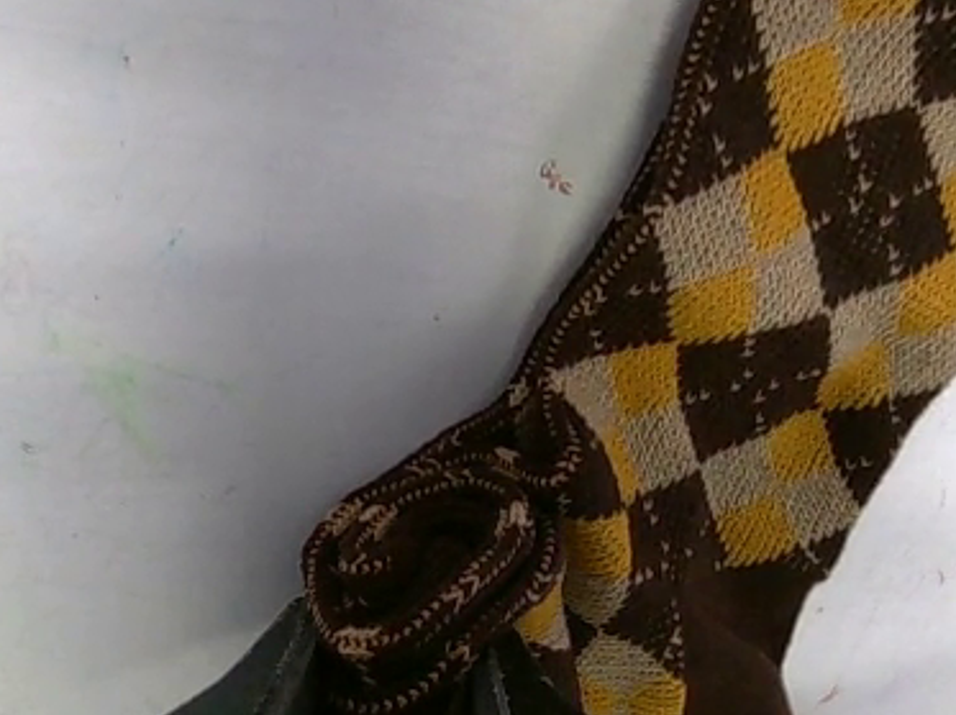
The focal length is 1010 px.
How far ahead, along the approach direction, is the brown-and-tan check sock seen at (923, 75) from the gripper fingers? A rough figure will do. I'd say 2 inches.
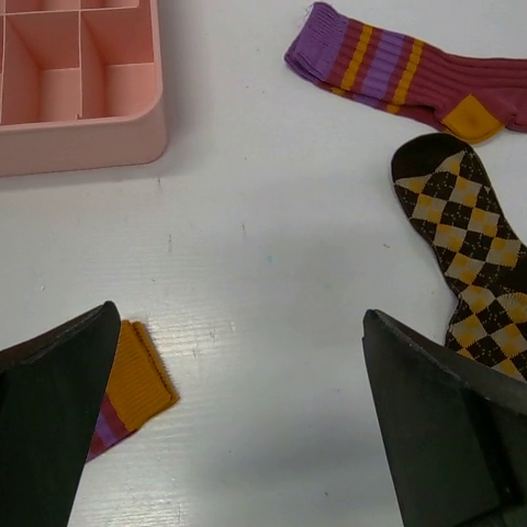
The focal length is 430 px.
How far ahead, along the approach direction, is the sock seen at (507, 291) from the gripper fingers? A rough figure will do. I'd say 5 inches.
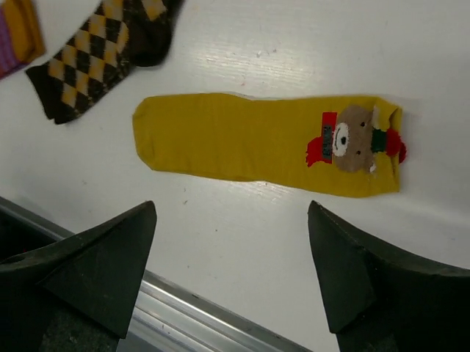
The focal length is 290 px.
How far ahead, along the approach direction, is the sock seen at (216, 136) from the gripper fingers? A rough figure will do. I'd say 5 inches.
